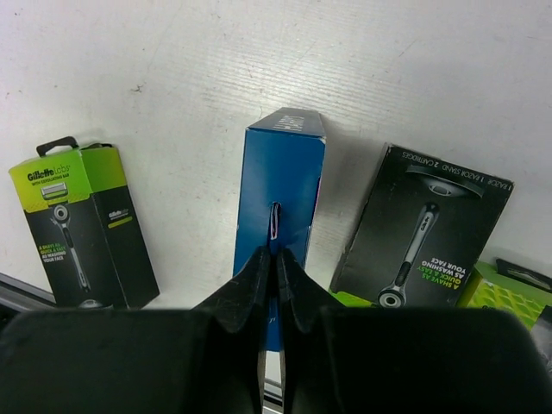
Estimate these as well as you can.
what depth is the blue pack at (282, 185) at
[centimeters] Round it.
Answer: 15 cm
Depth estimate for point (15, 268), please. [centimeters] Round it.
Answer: 46 cm
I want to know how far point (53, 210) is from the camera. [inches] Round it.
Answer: 14 in
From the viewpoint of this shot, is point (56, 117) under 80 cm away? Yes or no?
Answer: Yes
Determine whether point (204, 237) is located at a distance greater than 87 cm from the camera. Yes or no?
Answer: No
